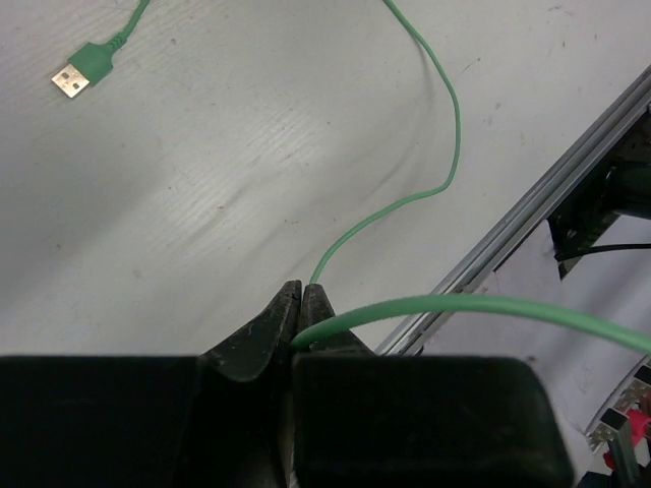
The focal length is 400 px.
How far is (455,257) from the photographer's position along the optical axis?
392mm

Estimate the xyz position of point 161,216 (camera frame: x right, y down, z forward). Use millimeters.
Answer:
(-97, -20, 247)

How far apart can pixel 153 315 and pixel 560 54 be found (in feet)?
1.419

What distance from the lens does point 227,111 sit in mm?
248

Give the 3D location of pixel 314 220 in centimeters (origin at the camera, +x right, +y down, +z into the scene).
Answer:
(-0.2, -2.1, 30.2)

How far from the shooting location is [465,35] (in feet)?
1.052

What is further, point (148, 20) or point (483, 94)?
point (483, 94)

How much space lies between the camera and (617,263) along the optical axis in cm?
57.5

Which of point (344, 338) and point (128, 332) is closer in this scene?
point (344, 338)

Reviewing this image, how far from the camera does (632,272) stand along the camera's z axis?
607 mm

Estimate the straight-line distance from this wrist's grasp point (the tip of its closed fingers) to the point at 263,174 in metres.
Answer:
0.143

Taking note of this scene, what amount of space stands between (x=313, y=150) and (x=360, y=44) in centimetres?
8.1

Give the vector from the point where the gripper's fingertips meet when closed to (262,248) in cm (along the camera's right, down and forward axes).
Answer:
(-3.4, -1.6, 13.8)

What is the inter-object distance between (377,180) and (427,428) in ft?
0.981

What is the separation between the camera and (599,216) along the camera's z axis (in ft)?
1.599

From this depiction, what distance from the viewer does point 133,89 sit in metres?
0.220

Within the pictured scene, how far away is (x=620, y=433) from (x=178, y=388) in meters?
0.927

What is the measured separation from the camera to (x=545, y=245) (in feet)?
1.514

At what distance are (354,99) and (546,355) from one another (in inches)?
18.30

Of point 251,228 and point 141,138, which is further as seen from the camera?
point 251,228

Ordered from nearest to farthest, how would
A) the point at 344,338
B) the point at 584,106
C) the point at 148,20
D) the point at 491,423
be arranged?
the point at 491,423, the point at 344,338, the point at 148,20, the point at 584,106

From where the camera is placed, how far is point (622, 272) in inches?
23.23

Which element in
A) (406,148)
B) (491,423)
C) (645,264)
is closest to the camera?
(491,423)

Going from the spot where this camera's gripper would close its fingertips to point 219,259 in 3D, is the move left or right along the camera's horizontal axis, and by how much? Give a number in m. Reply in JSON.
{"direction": "left", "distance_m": 0.062}

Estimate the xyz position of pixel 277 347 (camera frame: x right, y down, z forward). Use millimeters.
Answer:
(-9, 21, 85)

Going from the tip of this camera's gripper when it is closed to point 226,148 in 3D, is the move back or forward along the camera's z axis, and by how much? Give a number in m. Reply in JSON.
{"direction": "forward", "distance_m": 0.105}

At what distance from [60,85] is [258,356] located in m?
0.201
